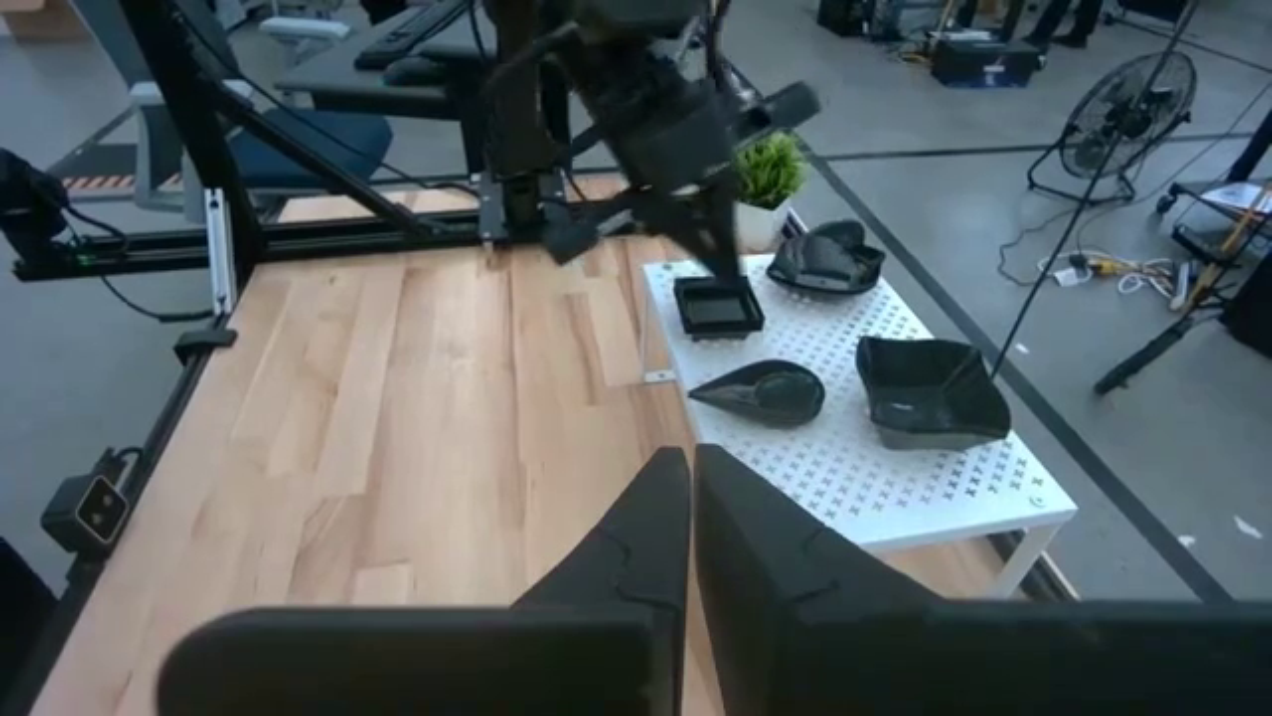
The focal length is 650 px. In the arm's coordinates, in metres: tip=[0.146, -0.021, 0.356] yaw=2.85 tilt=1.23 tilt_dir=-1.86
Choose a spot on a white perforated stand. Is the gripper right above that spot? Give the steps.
White perforated stand: pixel (897, 478)
Going straight down, the gripper lands: below the image
Offset right in the image ≈ 0.162 m
Offset up in the image ≈ 0.197 m
Image right, in the arm's axes = (cos(yaw), sin(yaw)) = (cos(2.85), sin(2.85)) = (-0.958, 0.287)
Image up, in the arm's axes = (-sin(yaw), cos(yaw)) = (-0.287, -0.958)
Move = offset right × image right + offset up × image up = 0.162 × (-0.958, 0.287) + 0.197 × (-0.287, -0.958) = (-0.212, -0.142) m
Goal = tip + move = (0.146, -0.021) + (-0.212, -0.142) = (-0.066, -0.163) m
Length of the move = √((-0.212)² + (-0.142)²) = 0.255 m
Lined up (within 0.02 m)? 0.255 ≥ 0.02, so no
